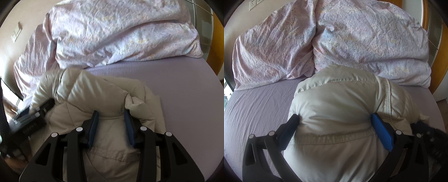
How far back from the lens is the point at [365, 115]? 11.0 centimetres.
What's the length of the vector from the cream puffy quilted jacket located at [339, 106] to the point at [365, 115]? 4.2 centimetres.
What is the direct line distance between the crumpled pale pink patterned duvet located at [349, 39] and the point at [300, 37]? 15.5 centimetres.
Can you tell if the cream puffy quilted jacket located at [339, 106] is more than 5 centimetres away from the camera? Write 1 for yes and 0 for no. 1
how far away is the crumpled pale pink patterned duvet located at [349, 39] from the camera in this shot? 21.3 centimetres.
